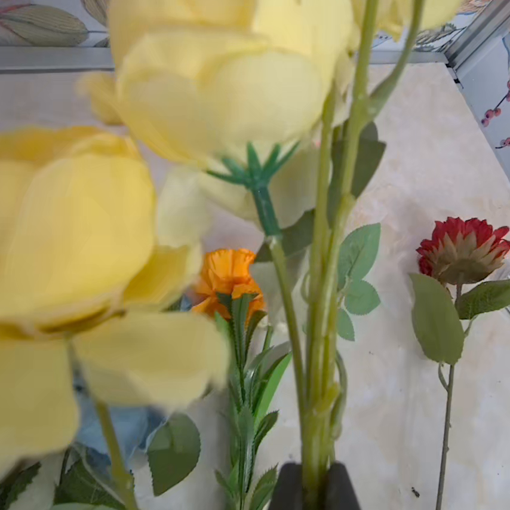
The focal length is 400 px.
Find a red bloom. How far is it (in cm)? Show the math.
Pixel: (461, 255)
Opposite edges: (417, 250), (509, 250)
Size in pixels = 509 - 417 = 92 px
Physical size ~ 8.9 cm
Depth = focal length * physical size / size in pixels = 400 * 8.9 / 92 = 38.7 cm
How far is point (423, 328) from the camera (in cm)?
40.2
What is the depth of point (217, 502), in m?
0.27
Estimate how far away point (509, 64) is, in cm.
65.6
